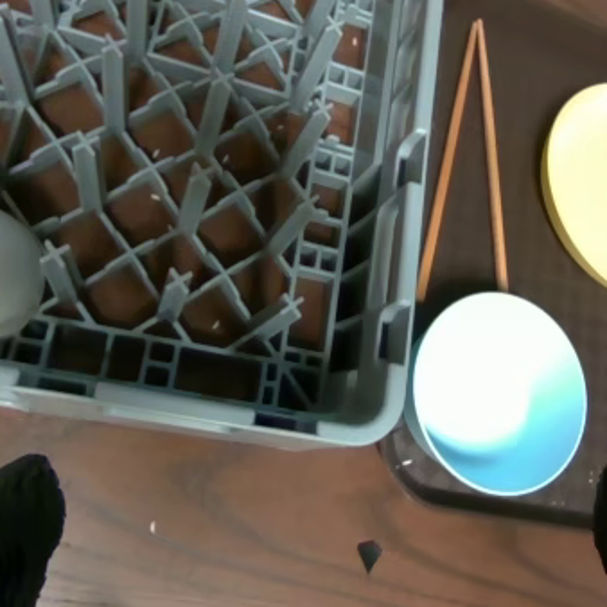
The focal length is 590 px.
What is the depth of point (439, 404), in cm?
37.9
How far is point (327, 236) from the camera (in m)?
0.376
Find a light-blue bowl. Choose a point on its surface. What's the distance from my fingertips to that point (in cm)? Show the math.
Where the fingertips would meet: pixel (314, 491), depth ≈ 9.5 cm
Light-blue bowl: pixel (498, 388), depth ≈ 39.1 cm
Forward = object depth - fingertip depth = 39.1 - 9.5 = 29.6 cm
Right of the fingertips ≈ 12.0 cm
Down from the fingertips ≈ 3.6 cm
Straight-line distance = sqrt(forward^2 + right^2 + down^2) = sqrt(29.6^2 + 12.0^2 + 3.6^2) = 32.1 cm
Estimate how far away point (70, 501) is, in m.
0.308
